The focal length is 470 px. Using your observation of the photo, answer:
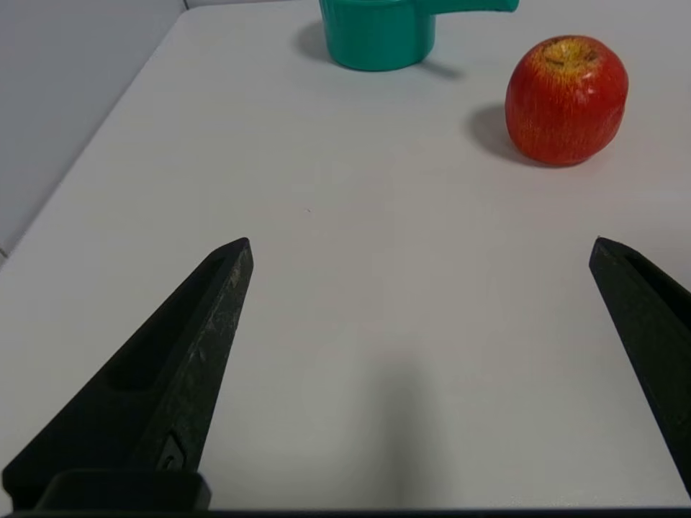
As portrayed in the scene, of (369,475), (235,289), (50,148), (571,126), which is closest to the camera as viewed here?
(235,289)

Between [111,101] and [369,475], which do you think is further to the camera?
[111,101]

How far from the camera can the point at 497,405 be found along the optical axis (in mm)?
216

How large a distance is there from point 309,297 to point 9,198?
0.23 meters

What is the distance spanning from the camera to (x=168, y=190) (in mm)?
350

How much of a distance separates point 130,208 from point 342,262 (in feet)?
0.55

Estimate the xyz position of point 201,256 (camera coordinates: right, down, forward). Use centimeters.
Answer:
(-9.0, -0.2, 30.2)

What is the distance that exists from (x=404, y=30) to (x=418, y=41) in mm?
21

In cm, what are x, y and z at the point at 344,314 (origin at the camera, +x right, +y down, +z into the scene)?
(0.0, 3.1, 26.1)

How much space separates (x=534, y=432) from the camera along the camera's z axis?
0.21 metres

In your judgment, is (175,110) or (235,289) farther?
(175,110)

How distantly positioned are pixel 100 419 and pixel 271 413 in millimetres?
167

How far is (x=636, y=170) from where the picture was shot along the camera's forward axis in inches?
12.04

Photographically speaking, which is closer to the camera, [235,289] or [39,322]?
[235,289]

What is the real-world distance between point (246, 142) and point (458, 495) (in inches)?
11.61

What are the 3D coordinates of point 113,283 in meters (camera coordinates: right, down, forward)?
(-0.143, 0.015, 0.298)

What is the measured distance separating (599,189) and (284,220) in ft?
0.70

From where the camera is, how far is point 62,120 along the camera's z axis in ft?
1.25

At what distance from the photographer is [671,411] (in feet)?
0.27

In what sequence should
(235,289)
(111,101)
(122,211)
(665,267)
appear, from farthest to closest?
(111,101), (122,211), (665,267), (235,289)

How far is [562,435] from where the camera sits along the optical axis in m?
0.20

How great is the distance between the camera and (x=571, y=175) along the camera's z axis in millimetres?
310

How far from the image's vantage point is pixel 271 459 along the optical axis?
215 mm
